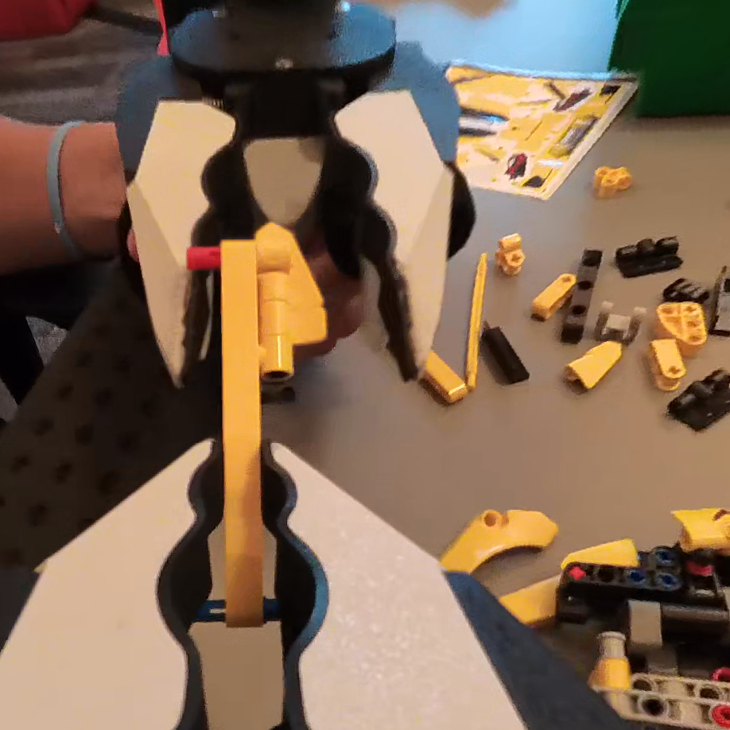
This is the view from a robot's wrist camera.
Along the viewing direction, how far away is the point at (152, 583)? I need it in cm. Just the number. 8.4
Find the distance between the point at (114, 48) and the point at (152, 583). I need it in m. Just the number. 3.031
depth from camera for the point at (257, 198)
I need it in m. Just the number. 0.236
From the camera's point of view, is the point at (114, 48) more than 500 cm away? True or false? false
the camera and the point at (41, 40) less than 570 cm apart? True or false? true
